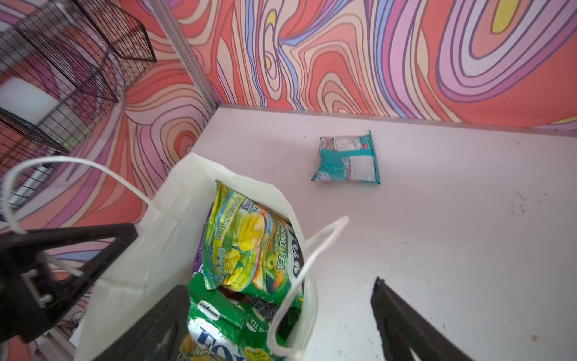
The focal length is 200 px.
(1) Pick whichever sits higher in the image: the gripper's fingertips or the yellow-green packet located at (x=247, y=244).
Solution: the yellow-green packet located at (x=247, y=244)
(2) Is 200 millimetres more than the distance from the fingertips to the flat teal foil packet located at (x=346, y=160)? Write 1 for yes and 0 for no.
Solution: 0
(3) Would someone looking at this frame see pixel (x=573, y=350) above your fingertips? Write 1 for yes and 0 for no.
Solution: 0
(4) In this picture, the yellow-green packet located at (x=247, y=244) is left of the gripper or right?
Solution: left
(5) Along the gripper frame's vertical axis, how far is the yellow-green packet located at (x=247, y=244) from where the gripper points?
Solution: down 0.085 metres
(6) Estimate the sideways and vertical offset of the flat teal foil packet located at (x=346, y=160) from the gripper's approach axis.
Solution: right 0.152 metres, down 0.082 metres
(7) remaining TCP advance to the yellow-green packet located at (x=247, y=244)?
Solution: 0.123 metres
